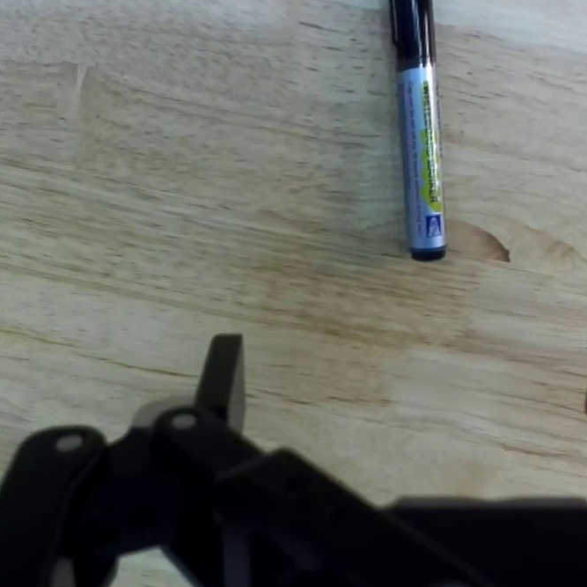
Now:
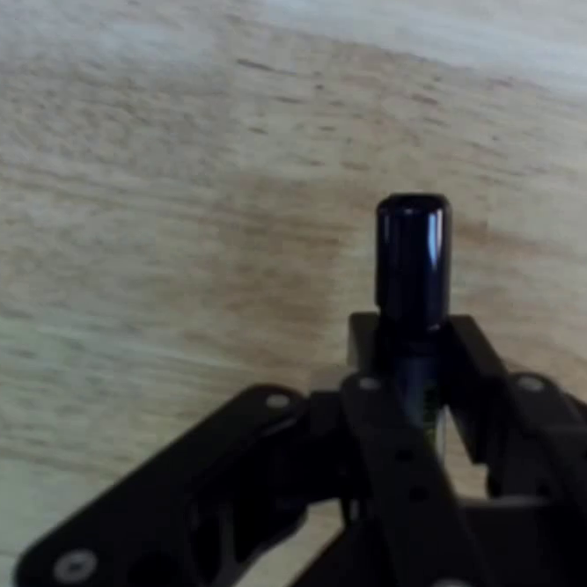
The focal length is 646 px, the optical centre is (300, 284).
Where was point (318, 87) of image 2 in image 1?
[352, 40]
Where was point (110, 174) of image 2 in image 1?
[214, 100]
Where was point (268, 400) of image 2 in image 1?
on the gripper
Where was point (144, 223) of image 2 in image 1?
[236, 133]
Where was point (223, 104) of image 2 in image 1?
[289, 52]
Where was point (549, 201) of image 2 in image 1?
[505, 116]
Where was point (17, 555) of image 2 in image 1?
[143, 368]
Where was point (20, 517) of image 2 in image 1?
[146, 340]
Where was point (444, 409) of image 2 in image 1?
moved
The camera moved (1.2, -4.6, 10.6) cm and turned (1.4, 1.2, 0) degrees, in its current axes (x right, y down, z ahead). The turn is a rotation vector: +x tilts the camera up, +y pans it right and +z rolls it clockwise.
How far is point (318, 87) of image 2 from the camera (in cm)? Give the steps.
Match in image 1: (352, 40)
Lens distortion: small
Corrected for the turn = (352, 40) rotated by (-1.4, -1.2, 0) degrees = (338, 58)
Parallax in y = 58 - 87 = -29 px
Pixels from centre = 58 - 284 = -226 px
Depth = (focal length × move down - pixels from centre × move ahead) / parallax = (646 × (-4.6) - (-226) × 10.6) / (-29) = (-2971.6 - (-2395.6)) / (-29) = -576 / (-29) = 19.9 cm
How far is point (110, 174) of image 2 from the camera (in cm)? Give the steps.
Match in image 1: (214, 100)
Lens distortion: small
Corrected for the turn = (214, 100) rotated by (-1.4, -1.2, 0) degrees = (201, 116)
Parallax in x = 201 - 110 = 91 px
Pixels from centre = 201 - 300 = -99 px
Depth = (focal length × move right - pixels from centre × move ahead) / parallax = (646 × 1.2 - (-99) × 10.6) / 91 = (775.2 - (-1049.4)) / 91 = 1824.6 / 91 = 20.1 cm
